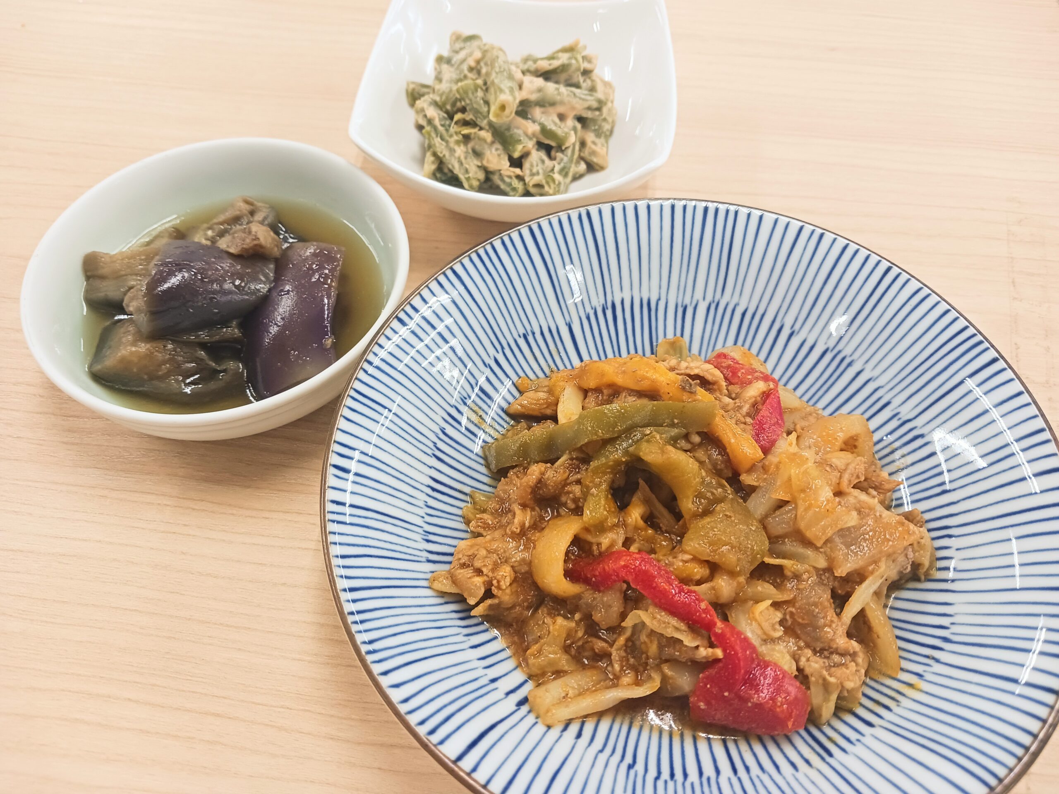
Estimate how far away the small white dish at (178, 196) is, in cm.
30.3
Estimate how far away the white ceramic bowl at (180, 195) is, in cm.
30.3
